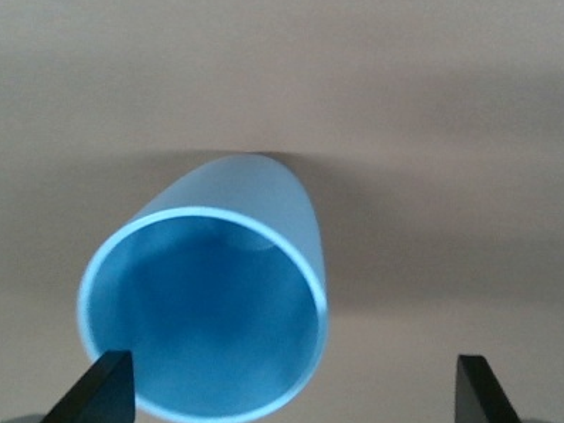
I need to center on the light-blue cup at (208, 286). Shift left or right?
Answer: For the light-blue cup at (208, 286), it's left.
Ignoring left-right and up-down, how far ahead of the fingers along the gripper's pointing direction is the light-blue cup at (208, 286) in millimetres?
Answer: The light-blue cup at (208, 286): 84mm.
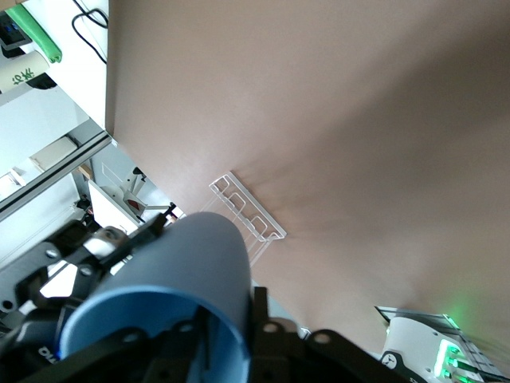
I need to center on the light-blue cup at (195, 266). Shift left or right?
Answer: For the light-blue cup at (195, 266), it's left.
